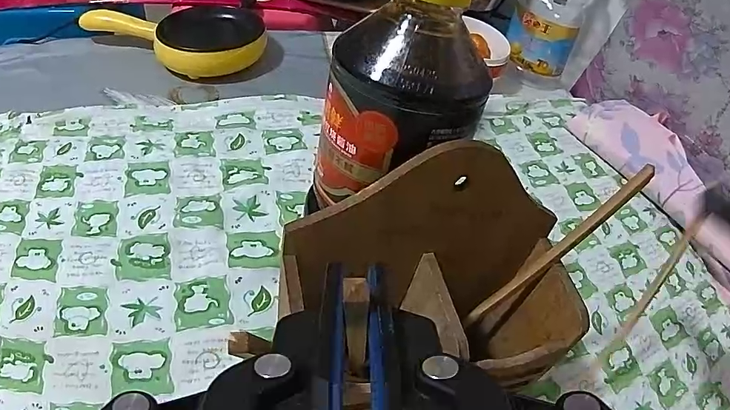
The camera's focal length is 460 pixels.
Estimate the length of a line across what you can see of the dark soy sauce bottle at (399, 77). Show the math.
True size ≈ 7.1 cm
Edge pixels: (329, 67), (490, 91)
Size in pixels = √((490 − 329)² + (91 − 67)²) = 163 px
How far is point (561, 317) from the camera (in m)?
0.212
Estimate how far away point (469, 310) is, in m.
0.260
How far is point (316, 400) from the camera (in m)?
0.074
